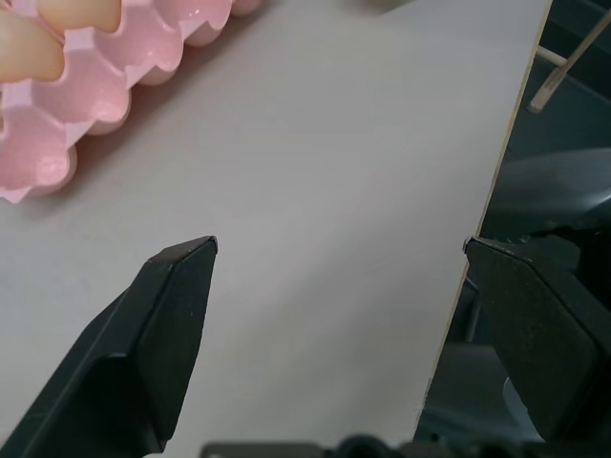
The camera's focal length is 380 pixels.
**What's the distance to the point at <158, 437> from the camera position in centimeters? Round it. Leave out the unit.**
7

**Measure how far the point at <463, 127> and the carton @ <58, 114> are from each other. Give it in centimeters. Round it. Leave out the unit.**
24

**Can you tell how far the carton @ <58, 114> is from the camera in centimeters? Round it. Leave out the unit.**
20

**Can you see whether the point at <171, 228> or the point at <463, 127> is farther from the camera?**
point at <463, 127>

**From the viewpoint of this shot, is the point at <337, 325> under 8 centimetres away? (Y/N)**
N

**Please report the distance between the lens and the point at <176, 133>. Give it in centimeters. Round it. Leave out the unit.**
23

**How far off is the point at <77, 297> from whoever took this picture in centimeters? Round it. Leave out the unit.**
18

